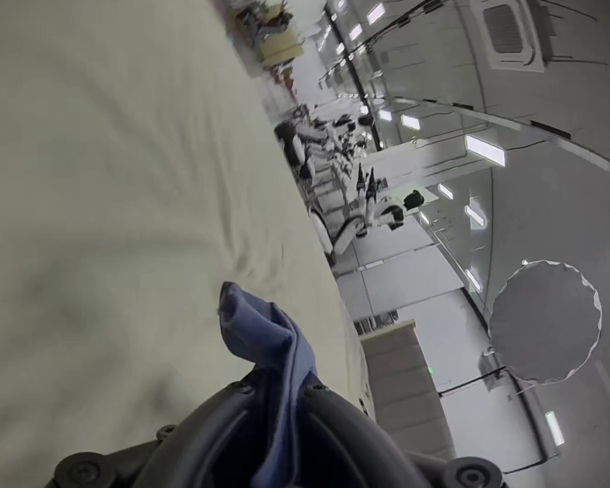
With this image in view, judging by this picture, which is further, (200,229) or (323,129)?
(323,129)

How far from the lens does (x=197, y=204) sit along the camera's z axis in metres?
0.30

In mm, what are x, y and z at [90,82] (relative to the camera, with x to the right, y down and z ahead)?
(-192, -154, 154)

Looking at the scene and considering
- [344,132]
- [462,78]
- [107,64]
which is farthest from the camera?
[462,78]

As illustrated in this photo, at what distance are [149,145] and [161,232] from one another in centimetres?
10.2

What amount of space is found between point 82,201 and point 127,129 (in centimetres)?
10.6

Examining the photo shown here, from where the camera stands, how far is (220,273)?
310 mm

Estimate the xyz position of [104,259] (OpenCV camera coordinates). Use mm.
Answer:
(-142, 9, 149)

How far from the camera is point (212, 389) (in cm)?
21.6

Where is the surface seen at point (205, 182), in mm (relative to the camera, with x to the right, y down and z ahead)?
(-139, -89, 345)

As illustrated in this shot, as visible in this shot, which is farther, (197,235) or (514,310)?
(514,310)

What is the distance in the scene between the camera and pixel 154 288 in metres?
0.19

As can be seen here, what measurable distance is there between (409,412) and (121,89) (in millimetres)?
1495

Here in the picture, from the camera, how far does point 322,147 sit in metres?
3.88

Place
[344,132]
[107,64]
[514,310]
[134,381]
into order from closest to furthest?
[134,381] → [107,64] → [514,310] → [344,132]

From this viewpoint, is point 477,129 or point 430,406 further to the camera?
point 477,129

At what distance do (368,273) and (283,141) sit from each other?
234.9 centimetres

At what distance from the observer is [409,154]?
19.679 ft

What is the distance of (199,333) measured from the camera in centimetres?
23.2

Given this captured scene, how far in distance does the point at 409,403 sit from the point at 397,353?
0.33 metres

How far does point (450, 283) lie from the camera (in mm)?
2994

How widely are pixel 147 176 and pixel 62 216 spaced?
112 mm

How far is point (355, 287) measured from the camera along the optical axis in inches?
144.35
